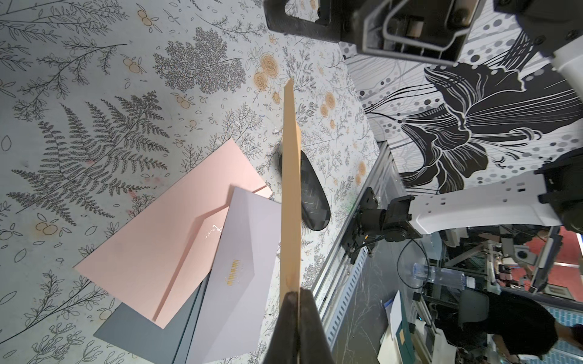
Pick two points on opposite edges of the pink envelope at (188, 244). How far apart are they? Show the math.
Actual size ~ 10.8 cm
Endpoints: (152, 202), (209, 270)
Size in pixels = sqrt((209 - 152)**2 + (270 - 202)**2) = 89 px
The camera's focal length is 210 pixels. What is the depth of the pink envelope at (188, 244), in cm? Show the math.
Depth = focal length * actual size / size in pixels = 210 * 10.8 / 89 = 25.5 cm
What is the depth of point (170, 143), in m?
0.261
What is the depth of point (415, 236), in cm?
44.3
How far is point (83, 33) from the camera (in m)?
0.212
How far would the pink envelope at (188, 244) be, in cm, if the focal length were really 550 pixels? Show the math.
Depth = focal length * actual size / size in pixels = 550 * 10.8 / 89 = 66.7 cm
